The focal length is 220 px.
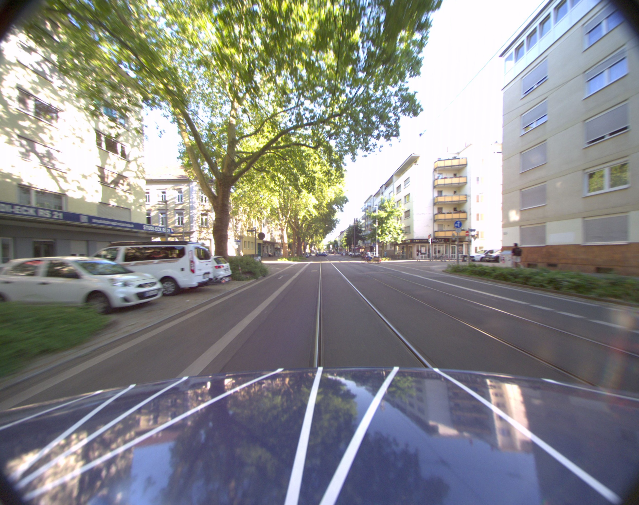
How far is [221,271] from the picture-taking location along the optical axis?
11214mm

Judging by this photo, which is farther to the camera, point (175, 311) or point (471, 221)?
point (471, 221)

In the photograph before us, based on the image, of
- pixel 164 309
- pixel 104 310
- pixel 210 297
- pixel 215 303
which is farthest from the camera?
pixel 210 297

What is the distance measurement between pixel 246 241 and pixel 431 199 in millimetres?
38181

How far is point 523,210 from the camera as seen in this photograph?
1669cm

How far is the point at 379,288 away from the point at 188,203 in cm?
3480

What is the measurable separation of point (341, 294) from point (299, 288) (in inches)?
99.8

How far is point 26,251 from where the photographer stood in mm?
12830

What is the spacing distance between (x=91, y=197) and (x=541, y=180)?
105ft

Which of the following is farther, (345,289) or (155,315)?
(345,289)

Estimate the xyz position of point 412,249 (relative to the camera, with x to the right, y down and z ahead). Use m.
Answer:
(15.38, -0.95, 37.54)

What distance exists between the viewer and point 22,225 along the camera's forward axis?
1190 centimetres

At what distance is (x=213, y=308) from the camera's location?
7.36 metres

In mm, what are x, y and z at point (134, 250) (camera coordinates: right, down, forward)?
(-6871, -156, 8292)

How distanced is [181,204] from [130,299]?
34311 millimetres

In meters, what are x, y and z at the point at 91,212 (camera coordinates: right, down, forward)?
(-17.05, -3.13, 16.69)

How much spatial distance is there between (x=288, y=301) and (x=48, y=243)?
1714 cm

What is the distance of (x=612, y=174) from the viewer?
11921 mm

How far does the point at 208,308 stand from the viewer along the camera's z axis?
735 cm

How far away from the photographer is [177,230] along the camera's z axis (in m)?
33.8

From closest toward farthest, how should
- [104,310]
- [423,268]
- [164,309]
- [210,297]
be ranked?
1. [104,310]
2. [164,309]
3. [210,297]
4. [423,268]

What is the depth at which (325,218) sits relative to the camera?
168ft

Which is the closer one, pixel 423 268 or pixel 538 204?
pixel 538 204
